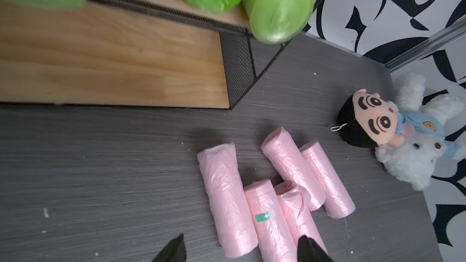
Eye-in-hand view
Q1. To guide a person at the camera from the green roll @ 205,3 to the lime-green roll @ 279,11, do I say go right or left?
Options: left | right
A1. right

Q2. If crop_x is updated from the lime-green roll @ 279,11's center x to the green roll @ 205,3's center x, does the crop move toward the right or left?
Options: left | right
A2. left

Q3. If the green roll @ 205,3 and the labelled pink roll @ 216,158 were lined up directly in front of the lens without changing how far each is from it, which would stay fully visible, the green roll @ 205,3 or the labelled pink roll @ 216,158?
Options: the labelled pink roll | the green roll
A3. the green roll

